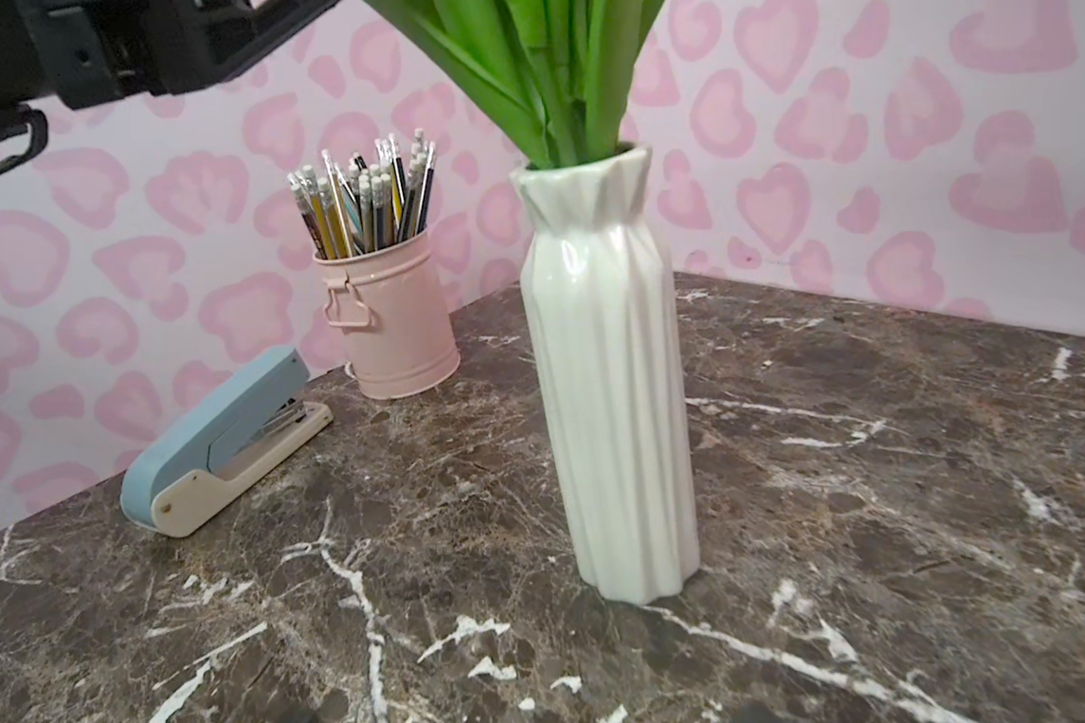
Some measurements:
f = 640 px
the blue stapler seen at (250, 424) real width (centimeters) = 6.2
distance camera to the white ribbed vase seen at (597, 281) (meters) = 0.230
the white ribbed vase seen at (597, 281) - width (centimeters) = 5.8
